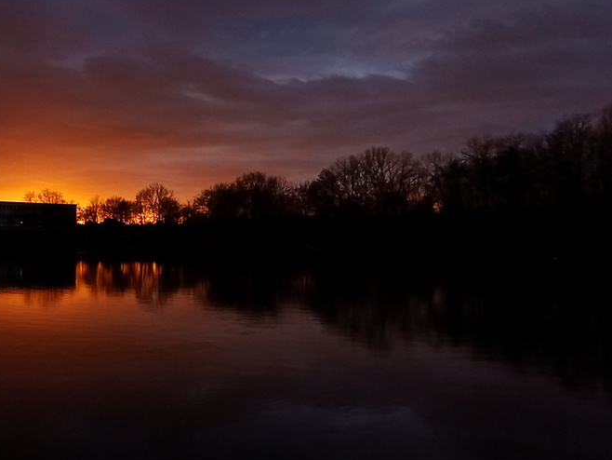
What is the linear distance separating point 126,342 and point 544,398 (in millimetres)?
11000

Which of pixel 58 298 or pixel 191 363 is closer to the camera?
pixel 191 363

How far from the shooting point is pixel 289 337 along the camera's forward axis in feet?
71.1

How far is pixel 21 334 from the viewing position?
21.1m

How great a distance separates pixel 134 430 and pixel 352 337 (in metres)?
11.3

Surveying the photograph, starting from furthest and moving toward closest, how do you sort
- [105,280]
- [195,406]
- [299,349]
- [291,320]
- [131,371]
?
1. [105,280]
2. [291,320]
3. [299,349]
4. [131,371]
5. [195,406]

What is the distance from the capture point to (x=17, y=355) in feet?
57.5

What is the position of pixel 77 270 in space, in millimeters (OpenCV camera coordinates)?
(-19965, 3548, 61678)

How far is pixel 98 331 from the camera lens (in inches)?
870

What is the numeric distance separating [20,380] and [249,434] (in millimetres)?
5981

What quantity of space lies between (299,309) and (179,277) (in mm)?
24531

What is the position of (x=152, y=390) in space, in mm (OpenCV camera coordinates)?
(-3054, 3184, 14162)

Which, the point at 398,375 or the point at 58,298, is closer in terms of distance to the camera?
the point at 398,375

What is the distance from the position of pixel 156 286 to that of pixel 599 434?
110 ft

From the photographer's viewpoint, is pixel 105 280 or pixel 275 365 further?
pixel 105 280

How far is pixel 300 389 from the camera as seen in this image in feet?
48.2

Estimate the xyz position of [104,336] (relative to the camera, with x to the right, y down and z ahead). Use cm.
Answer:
(-600, 318, 2112)

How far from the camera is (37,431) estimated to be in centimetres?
1114

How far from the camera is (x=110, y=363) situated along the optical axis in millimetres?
16820

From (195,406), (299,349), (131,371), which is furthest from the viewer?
(299,349)

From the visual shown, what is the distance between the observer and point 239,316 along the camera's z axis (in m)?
27.2

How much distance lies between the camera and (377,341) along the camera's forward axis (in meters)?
21.4

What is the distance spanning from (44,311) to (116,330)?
6663mm
